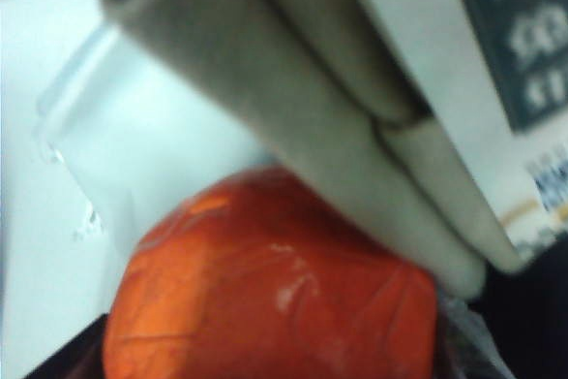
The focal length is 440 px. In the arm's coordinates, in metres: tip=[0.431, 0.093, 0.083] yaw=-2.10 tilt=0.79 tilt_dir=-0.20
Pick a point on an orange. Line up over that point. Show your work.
Orange: at (272, 296)
Where the gripper would land: (274, 319)
Offset right in the image ~ 0.009 m
Offset up in the image ~ 0.008 m
Image right, in the arm's axes = (cos(yaw), sin(yaw)) = (cos(-2.10), sin(-2.10)) = (-0.505, -0.863)
Image up, in the arm's axes = (-sin(yaw), cos(yaw)) = (0.863, -0.505)
Move = offset right * image right + offset up * image up = 0.009 * (-0.505, -0.863) + 0.008 * (0.863, -0.505) = (0.002, -0.012) m
Target = tip + move = (0.431, 0.093) + (0.002, -0.012) = (0.433, 0.081) m
Length of the move = sqrt(0.002**2 + (-0.012)**2) = 0.012 m
Lined up before the move (within 0.02 m)? 0.012 < 0.02, so yes
